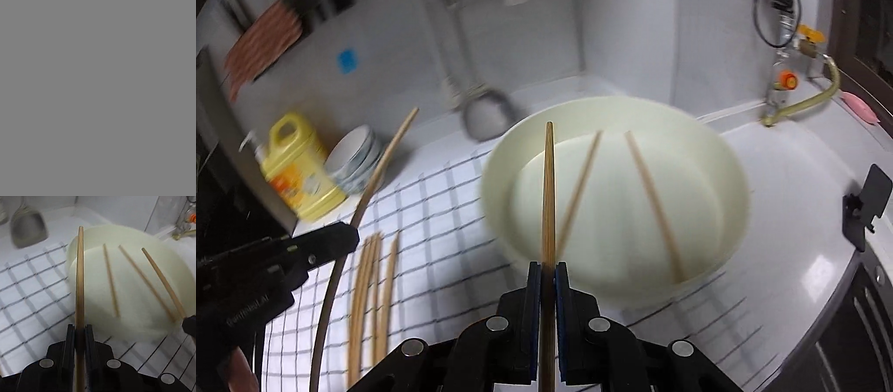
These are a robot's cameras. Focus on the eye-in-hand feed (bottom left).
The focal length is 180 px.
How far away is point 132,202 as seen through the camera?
16.26 inches

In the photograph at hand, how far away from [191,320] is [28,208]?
39.4cm

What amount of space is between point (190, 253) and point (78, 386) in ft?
2.187

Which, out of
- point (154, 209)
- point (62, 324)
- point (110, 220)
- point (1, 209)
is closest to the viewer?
point (62, 324)

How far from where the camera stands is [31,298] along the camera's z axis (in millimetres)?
313

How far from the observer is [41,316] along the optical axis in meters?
0.298

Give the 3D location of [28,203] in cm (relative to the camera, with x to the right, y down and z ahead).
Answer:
(-18.6, -24.7, 40.4)

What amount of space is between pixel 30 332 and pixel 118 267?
23.7 centimetres

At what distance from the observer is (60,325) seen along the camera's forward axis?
0.297 metres

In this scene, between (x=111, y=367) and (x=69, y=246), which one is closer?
(x=111, y=367)

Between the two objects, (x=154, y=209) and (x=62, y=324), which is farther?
(x=154, y=209)

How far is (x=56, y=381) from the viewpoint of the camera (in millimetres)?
68

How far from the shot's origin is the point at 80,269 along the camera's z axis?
167 millimetres

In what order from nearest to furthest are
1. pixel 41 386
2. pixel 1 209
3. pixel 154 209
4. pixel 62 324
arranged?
pixel 41 386 < pixel 62 324 < pixel 1 209 < pixel 154 209

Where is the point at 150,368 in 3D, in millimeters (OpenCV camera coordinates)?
(97, 132, 285)

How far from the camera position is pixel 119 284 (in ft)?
1.194

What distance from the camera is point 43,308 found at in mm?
308

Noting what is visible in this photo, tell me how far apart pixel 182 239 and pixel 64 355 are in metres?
0.721

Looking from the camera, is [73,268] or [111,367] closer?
[111,367]

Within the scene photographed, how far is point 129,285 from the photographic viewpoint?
1.214 feet

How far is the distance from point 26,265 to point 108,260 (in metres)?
0.185

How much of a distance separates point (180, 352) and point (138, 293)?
0.509ft

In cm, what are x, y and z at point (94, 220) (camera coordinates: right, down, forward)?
(-0.7, -23.0, 51.9)
